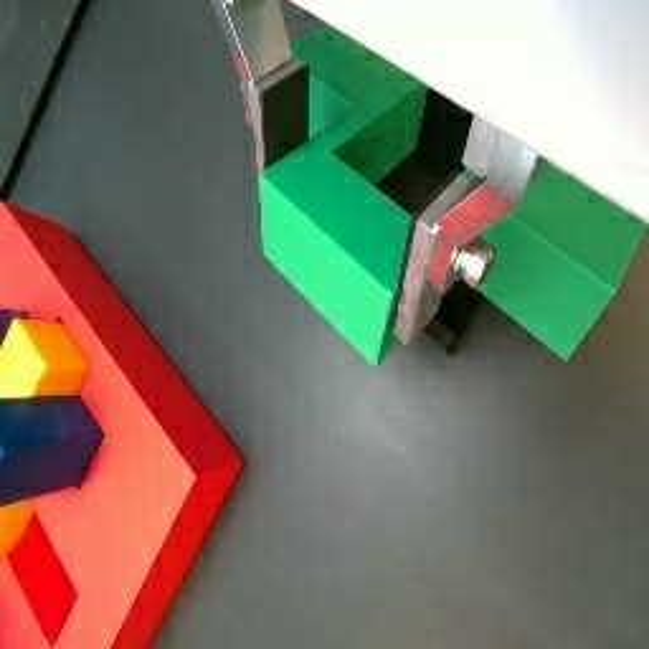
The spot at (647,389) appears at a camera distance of 18.9cm.
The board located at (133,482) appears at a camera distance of 22.9cm.
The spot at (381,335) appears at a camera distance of 14.0cm.
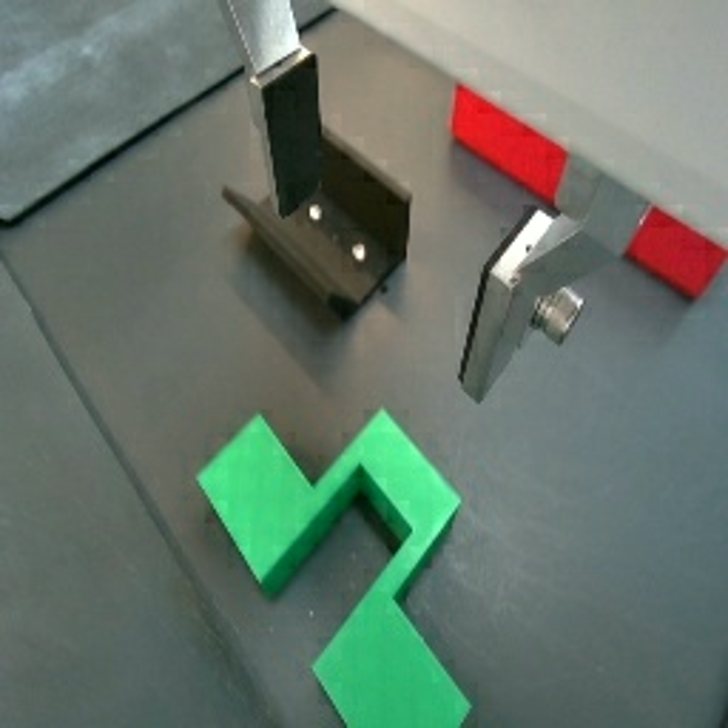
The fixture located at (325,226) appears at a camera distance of 37.0cm.
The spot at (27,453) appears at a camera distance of 24.9cm.
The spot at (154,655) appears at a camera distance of 21.1cm.
